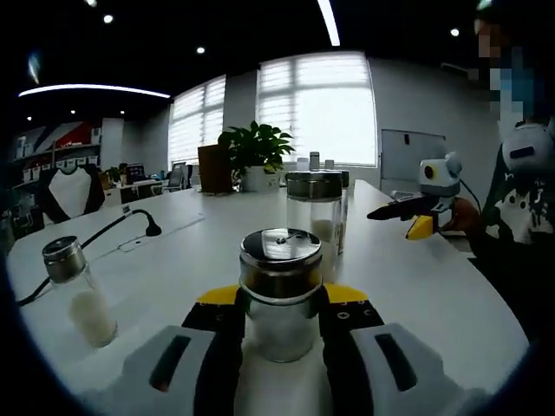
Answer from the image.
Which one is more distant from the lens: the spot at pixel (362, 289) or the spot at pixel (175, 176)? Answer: the spot at pixel (175, 176)
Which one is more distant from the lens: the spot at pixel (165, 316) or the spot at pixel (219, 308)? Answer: the spot at pixel (165, 316)
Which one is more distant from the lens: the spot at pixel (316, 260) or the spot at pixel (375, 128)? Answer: the spot at pixel (375, 128)
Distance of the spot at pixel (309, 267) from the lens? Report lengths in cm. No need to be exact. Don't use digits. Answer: eight centimetres
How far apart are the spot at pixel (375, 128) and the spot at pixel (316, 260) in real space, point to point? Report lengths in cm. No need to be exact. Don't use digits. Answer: two hundred fifty-one centimetres
